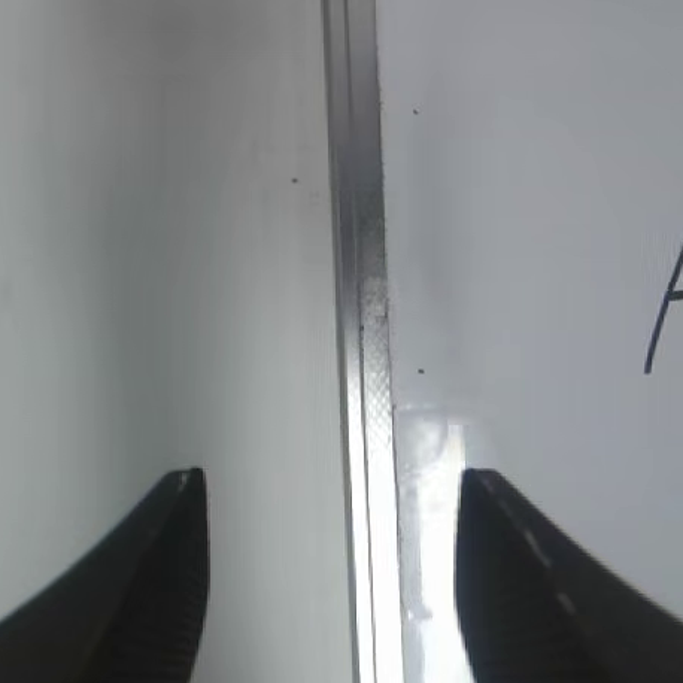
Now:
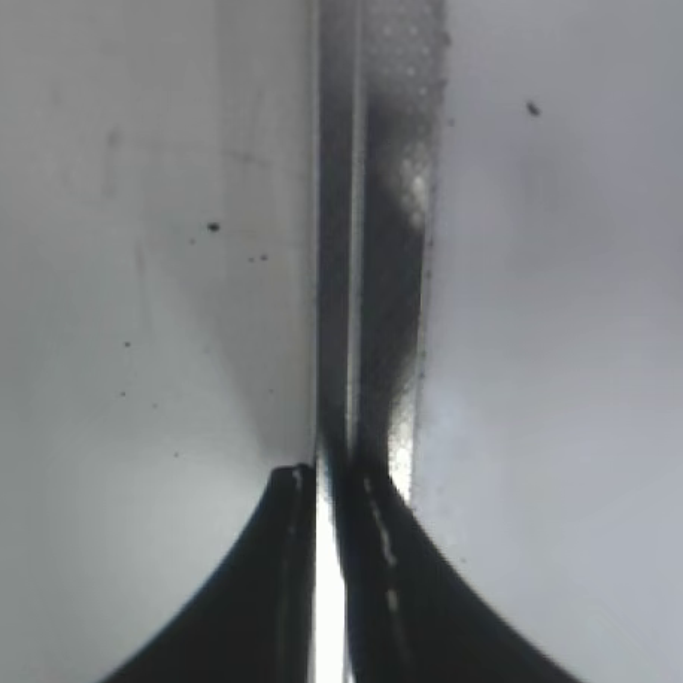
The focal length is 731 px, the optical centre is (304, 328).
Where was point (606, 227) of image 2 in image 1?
[454, 162]
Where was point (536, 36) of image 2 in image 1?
[414, 91]
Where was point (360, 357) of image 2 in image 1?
[359, 226]
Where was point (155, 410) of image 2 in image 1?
[270, 262]
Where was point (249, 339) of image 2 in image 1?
[312, 224]
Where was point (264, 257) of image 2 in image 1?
[317, 187]
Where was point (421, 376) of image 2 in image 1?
[387, 234]
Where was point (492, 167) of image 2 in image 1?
[405, 140]
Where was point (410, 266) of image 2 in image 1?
[377, 183]
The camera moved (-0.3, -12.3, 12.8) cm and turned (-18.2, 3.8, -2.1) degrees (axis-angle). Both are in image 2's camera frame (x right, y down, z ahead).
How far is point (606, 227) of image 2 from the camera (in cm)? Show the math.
Same point in image 1: (454, 162)
Lens distortion: small
Without the rotation = (454, 162) rotated by (18.2, -3.8, 2.1) degrees = (432, -101)
Shift in y = -101 - 227 = -328 px
Pixels from centre = -101 - 328 = -429 px
Depth = (focal length · move down - pixels from centre · move ahead) / shift = (731 · (-12.3) - (-429) · 12.8) / (-328) = (-8991.3 - (-5491.2)) / (-328) = -3500.1 / (-328) = 10.7 cm
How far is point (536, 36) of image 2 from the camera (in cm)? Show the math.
Same point in image 1: (414, 91)
Lens distortion: small
Without the rotation = (414, 91) rotated by (18.2, -3.8, 2.1) degrees = (394, -198)
Shift in y = -198 - 36 = -234 px
Pixels from centre = -198 - 328 = -526 px
Depth = (focal length · move down - pixels from centre · move ahead) / shift = (731 · (-12.3) - (-526) · 12.8) / (-234) = (-8991.3 - (-6732.8)) / (-234) = -2258.5 / (-234) = 9.7 cm
